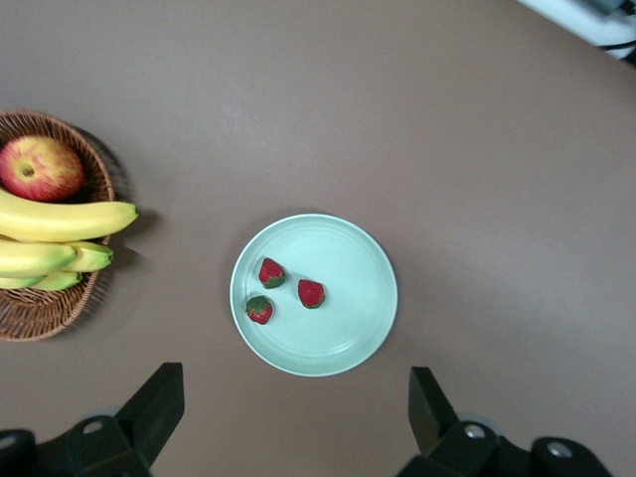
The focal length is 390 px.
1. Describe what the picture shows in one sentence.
A robot gripper's two black fingers point toward a gray-brown surface holding a light teal plate with three strawberries and a wicker basket with an apple and bananas.
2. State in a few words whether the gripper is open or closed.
It is open
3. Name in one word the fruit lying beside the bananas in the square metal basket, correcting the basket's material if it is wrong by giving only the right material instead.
Wicker
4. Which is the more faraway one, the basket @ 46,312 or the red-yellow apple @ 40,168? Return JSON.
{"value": "basket"}
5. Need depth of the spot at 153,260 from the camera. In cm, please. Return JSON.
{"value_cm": 48}
